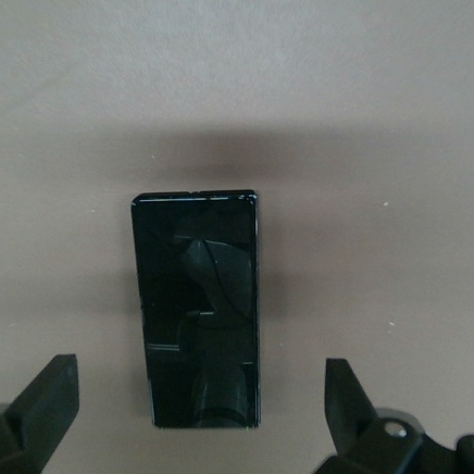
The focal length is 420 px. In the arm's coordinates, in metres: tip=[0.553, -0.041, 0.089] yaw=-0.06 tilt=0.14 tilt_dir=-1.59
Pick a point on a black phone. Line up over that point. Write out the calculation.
Black phone: pixel (195, 239)
Going straight down, the gripper lands at: (212, 280)
Offset right in the picture ≈ -0.009 m
Offset up in the picture ≈ 0.026 m
Picture right, in the arm's axes = (cos(yaw), sin(yaw)) = (cos(-0.06), sin(-0.06)) = (0.998, -0.060)
Picture up, in the arm's axes = (-sin(yaw), cos(yaw)) = (0.060, 0.998)
Move = offset right × picture right + offset up × picture up = -0.009 × (0.998, -0.060) + 0.026 × (0.060, 0.998) = (-0.007, 0.026) m
Target = tip + move = (0.553, -0.041) + (-0.007, 0.026) = (0.546, -0.015) m
Distance to move = √((-0.007)² + 0.026²) = 0.027 m
Already lined up (within 0.02 m)? 0.027 ≥ 0.02, so no
